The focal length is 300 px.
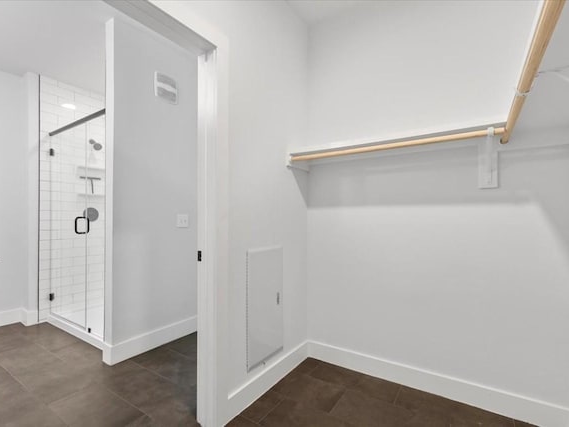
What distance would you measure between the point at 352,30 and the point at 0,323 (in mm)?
4235

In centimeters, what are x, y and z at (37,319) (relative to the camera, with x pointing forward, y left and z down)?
(303, 256, 110)

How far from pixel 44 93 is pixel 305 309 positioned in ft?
11.5

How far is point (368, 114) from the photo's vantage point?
2.16 meters

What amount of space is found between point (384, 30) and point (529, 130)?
1.12 meters

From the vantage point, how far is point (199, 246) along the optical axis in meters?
1.54

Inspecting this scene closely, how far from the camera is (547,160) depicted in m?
1.61

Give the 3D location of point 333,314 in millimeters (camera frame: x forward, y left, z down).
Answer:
(2263, -364, 757)

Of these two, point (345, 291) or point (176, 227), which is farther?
point (176, 227)

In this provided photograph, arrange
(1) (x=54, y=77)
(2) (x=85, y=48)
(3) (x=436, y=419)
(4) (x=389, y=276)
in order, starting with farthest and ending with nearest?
(1) (x=54, y=77) → (2) (x=85, y=48) → (4) (x=389, y=276) → (3) (x=436, y=419)

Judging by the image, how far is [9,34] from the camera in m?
2.42

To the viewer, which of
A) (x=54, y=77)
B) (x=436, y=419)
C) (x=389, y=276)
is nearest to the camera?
(x=436, y=419)

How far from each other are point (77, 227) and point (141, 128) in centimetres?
134

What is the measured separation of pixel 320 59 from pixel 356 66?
32 cm

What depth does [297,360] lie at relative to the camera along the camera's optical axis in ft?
7.23

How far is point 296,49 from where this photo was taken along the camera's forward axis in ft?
7.38

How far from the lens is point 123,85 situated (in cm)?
228

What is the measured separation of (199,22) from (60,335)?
2.94 m

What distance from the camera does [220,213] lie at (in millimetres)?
1543

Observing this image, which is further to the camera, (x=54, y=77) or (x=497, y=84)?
(x=54, y=77)

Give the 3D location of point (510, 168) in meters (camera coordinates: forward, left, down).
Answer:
(1.70, -1.25, -0.25)

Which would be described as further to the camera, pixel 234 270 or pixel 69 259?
pixel 69 259

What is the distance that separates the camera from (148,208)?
249cm
